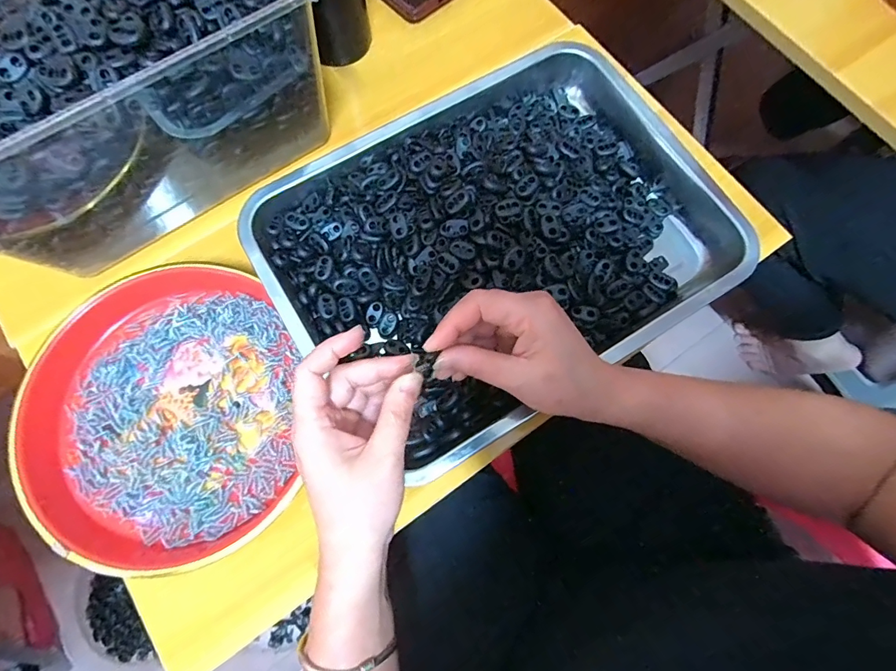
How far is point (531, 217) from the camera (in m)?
0.334
